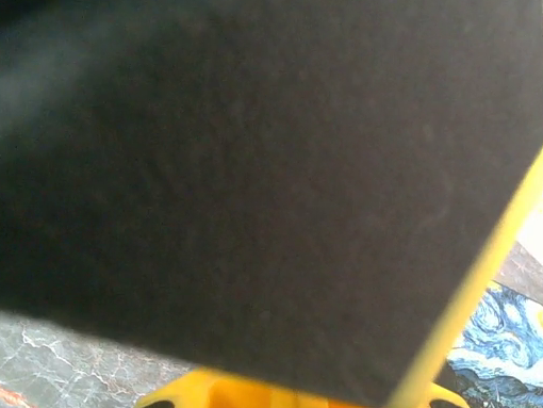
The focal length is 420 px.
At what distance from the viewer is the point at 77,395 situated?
25.7 cm

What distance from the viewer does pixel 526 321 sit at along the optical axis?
0.329 metres

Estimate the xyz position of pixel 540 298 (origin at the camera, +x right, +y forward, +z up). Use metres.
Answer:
(0.320, 0.473, -0.113)

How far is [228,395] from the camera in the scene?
0.074 metres

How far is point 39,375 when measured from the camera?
25.7 cm

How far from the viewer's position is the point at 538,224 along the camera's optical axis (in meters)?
0.528

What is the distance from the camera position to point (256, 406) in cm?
7.5

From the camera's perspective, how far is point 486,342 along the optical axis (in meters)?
0.299

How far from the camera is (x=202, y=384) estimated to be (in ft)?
0.234

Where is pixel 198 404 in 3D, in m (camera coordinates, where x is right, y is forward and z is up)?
(-0.011, 0.065, -0.031)

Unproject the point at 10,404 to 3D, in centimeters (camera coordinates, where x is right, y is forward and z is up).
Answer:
(-14.7, 24.4, -11.3)

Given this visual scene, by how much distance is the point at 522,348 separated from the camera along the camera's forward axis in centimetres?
30.9
